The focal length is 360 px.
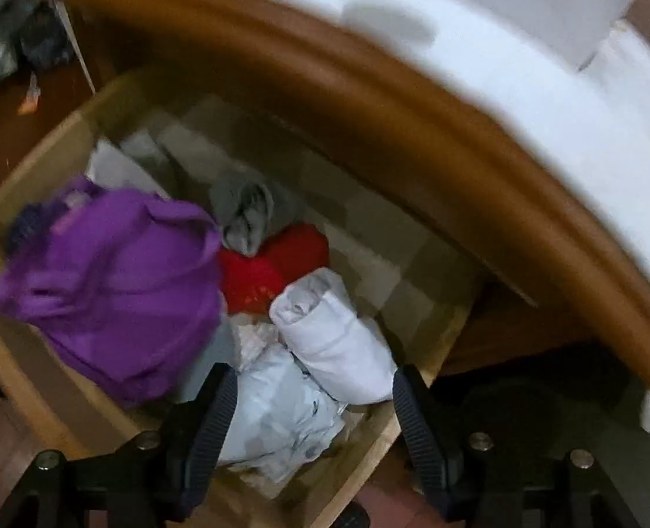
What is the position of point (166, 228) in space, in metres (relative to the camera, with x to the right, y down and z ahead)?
(-0.096, -0.022, 0.203)

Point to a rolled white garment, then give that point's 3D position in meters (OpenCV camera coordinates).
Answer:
[335, 336], at (0.006, 0.043, 0.212)

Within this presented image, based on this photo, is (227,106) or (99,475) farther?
(227,106)

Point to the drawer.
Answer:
(27, 384)

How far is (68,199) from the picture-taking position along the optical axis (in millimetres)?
209

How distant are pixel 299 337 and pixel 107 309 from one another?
12.0cm

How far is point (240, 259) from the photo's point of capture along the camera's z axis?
0.24m

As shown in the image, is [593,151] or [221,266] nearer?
[593,151]

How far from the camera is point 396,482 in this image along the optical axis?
0.49 meters

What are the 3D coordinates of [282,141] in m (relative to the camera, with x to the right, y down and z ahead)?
(-0.043, -0.124, 0.345)

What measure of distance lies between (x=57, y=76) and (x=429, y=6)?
1.05m

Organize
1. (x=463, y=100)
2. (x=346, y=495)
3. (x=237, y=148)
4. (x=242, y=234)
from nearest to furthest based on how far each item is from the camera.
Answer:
1. (x=463, y=100)
2. (x=346, y=495)
3. (x=242, y=234)
4. (x=237, y=148)

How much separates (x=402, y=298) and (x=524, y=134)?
9.02 inches

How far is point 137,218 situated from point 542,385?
0.38 meters

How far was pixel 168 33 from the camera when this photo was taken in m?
0.11

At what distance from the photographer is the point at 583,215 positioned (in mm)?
86

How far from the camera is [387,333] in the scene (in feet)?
0.96

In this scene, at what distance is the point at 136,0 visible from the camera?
4.20 inches

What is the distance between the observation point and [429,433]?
80 millimetres
